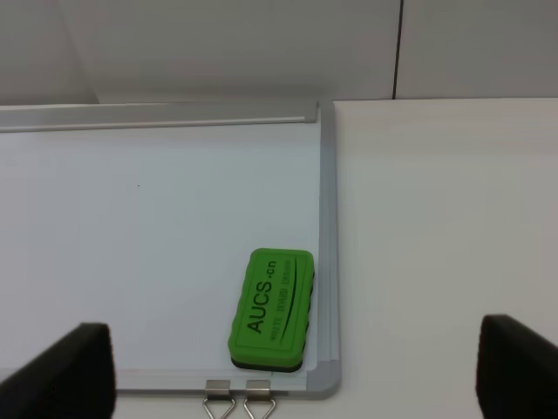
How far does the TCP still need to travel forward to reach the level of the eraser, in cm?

25.9

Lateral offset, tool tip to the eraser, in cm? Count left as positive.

0.3

